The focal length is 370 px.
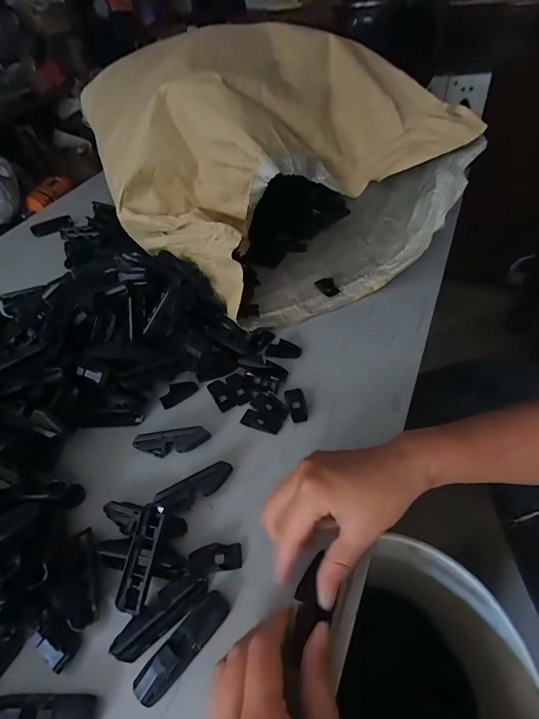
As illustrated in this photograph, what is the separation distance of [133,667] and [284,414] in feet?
0.742

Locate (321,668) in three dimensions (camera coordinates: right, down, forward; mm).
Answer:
(31, 184, 222)

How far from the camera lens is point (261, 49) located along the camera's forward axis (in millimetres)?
431

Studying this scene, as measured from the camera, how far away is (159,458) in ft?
1.189

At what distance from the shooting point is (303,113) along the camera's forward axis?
43.7 centimetres

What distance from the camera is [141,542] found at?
0.285m

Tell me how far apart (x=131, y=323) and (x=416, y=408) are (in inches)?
14.65

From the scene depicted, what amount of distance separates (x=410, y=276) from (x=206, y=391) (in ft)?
0.955

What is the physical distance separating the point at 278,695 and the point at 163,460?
0.211m

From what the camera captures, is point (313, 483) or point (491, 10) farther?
point (491, 10)

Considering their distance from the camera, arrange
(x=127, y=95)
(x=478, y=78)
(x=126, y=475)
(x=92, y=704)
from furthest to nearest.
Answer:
(x=478, y=78) → (x=127, y=95) → (x=126, y=475) → (x=92, y=704)

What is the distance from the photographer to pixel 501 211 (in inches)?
43.99

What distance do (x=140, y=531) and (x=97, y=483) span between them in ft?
0.306

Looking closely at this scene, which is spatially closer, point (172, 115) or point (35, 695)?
point (35, 695)

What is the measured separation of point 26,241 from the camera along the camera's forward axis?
698mm

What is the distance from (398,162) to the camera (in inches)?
16.79

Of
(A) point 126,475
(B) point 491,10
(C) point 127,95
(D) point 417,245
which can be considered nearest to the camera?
(A) point 126,475

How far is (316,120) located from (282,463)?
0.400m

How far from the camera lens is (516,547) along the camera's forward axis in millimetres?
402

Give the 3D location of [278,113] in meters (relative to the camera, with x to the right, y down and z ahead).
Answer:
(0.010, -0.276, 0.417)

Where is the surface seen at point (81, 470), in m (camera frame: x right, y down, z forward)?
(-0.181, 0.107, 0.358)

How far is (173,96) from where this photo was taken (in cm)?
40.8

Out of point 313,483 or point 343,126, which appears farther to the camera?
point 343,126
